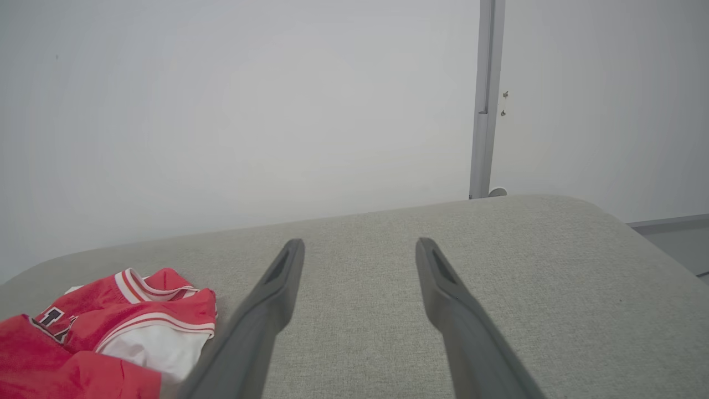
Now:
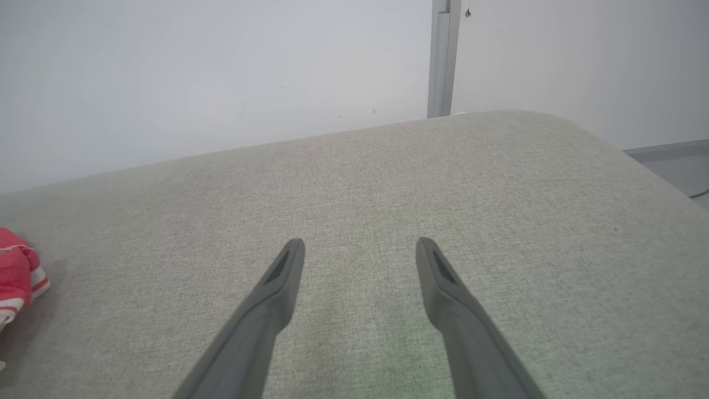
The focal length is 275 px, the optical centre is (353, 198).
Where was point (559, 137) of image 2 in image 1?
[582, 222]
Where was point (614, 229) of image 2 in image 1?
[619, 300]
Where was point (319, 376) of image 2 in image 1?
[413, 386]
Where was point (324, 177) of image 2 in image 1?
[396, 249]
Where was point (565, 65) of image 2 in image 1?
[593, 150]
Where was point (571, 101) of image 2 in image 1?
[603, 179]
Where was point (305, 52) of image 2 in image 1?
[372, 146]
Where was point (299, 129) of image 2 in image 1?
[361, 201]
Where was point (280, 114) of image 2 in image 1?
[348, 190]
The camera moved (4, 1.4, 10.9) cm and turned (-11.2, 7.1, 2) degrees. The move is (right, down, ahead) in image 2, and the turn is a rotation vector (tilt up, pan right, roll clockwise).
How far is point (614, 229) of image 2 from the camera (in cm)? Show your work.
In image 1: (619, 300)
Lens distortion: too large to triangulate
Estimated depth ≈ 18.9 cm
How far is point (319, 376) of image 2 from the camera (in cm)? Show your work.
In image 1: (413, 386)
Lens distortion: small
Corrected for the turn = (413, 386) rotated by (11.2, -7.1, -2) degrees = (379, 312)
Disparity in y = 312 − 376 = -64 px
Pixels from centre = 312 − 198 = 114 px
Depth = (focal length × move down − pixels from centre × move ahead) / disparity = (275 × 1.4 − 114 × 10.9) / (-64) = (385 − 1242.6) / (-64) = -857.6 / (-64) = 13.4 cm
